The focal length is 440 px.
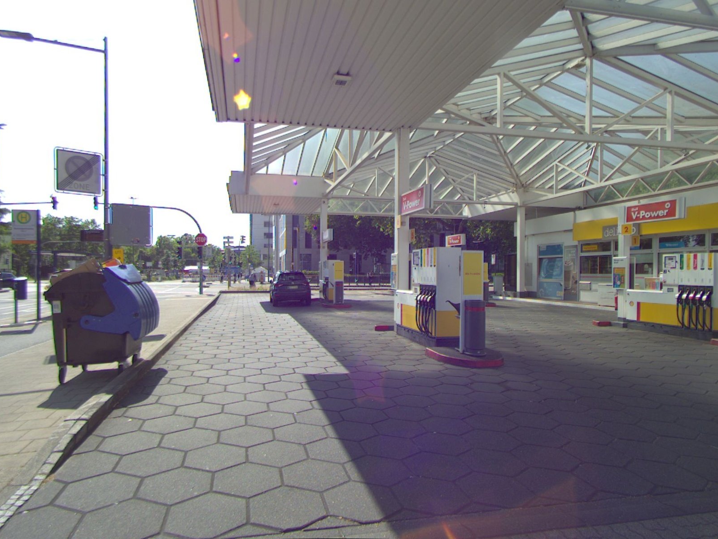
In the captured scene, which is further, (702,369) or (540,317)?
(540,317)

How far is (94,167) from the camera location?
11091 millimetres

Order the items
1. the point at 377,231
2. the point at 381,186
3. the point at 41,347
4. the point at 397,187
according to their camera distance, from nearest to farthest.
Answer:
the point at 41,347 → the point at 397,187 → the point at 381,186 → the point at 377,231

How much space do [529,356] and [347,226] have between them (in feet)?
208

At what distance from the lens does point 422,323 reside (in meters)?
9.07

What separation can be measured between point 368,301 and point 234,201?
1078 centimetres

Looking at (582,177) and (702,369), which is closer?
(702,369)

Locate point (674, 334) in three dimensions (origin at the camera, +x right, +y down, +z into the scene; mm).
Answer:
(7077, 1406, 10297)

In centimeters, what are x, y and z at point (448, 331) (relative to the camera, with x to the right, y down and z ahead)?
(176, 118, 877)

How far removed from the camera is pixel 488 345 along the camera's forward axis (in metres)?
8.01

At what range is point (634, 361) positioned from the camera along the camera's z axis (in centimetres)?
763

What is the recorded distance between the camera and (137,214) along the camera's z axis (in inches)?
465

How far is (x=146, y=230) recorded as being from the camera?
1198 cm

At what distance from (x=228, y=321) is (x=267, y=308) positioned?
150 inches

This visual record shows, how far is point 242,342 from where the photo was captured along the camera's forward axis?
8213 millimetres

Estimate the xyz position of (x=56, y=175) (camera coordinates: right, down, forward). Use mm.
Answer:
(-7416, -2205, 10466)

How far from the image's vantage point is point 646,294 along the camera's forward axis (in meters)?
11.9

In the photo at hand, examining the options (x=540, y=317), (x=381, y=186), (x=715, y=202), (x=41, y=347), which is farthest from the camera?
(x=381, y=186)

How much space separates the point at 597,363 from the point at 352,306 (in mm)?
9665

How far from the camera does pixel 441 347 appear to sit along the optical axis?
25.6ft

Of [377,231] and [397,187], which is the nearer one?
[397,187]

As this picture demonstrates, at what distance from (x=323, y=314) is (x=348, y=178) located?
45.9 feet

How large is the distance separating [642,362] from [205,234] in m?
28.7
